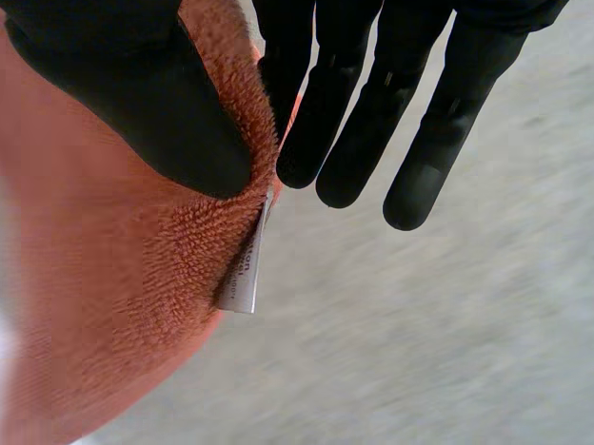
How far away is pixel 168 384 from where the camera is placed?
54.2 centimetres

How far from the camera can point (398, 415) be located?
570mm

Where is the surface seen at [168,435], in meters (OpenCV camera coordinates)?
(-0.186, 0.309, 0.538)

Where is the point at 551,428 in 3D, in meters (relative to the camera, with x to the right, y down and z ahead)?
(0.398, 0.322, 0.589)

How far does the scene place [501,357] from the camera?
58.8 cm

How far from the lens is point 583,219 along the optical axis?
2.002 feet

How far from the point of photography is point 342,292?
57.1 cm

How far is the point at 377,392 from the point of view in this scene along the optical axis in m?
0.569

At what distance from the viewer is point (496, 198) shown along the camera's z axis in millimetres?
601

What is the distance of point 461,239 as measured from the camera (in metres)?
0.592

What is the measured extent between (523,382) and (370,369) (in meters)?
0.245

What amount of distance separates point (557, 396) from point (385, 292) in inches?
12.65

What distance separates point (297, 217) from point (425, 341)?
27.5 centimetres

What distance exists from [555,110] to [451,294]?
353 mm

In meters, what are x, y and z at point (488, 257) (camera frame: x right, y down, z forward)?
(0.303, 0.055, 0.594)

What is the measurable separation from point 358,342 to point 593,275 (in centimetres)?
39.9

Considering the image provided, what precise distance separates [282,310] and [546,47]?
0.615m

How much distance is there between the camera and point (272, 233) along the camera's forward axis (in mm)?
566
